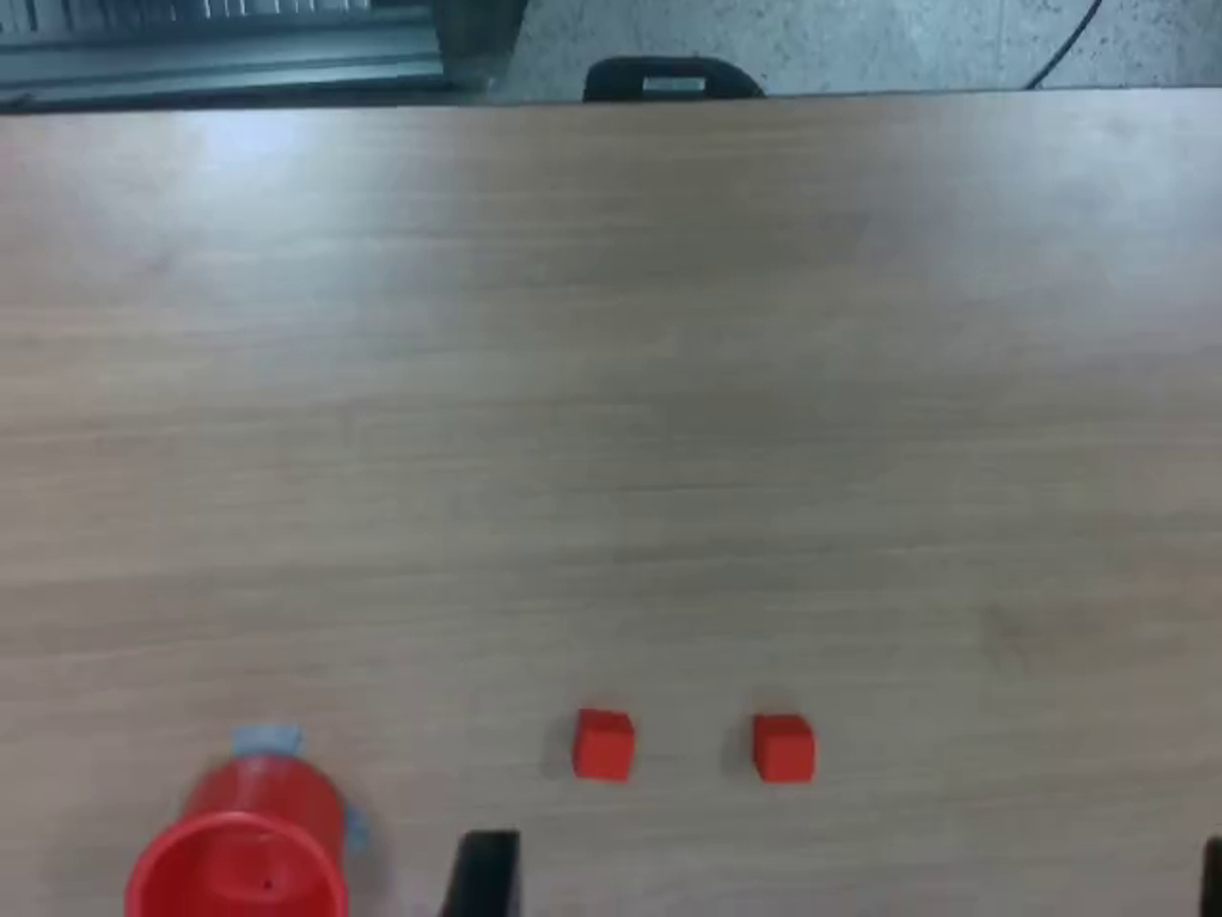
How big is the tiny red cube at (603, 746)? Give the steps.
Real size ≈ 3.2 cm
Endpoints: (600, 778), (607, 711)
Size in pixels = √((607 - 600)² + (778 - 711)²) = 67 px
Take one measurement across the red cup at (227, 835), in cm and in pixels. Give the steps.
Real size ≈ 8.1 cm
Endpoints: (161, 835), (342, 835)
Size in pixels = 342 - 161 = 181 px
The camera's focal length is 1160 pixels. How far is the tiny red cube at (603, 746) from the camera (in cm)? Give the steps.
Depth = focal length · real size / size in pixels = 1160 · 3.2 / 67 = 55.4 cm
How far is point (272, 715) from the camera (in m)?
0.58
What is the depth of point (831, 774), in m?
0.62
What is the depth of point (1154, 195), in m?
0.57
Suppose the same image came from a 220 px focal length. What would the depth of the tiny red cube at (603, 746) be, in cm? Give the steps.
Depth = focal length · real size / size in pixels = 220 · 3.2 / 67 = 10.5 cm
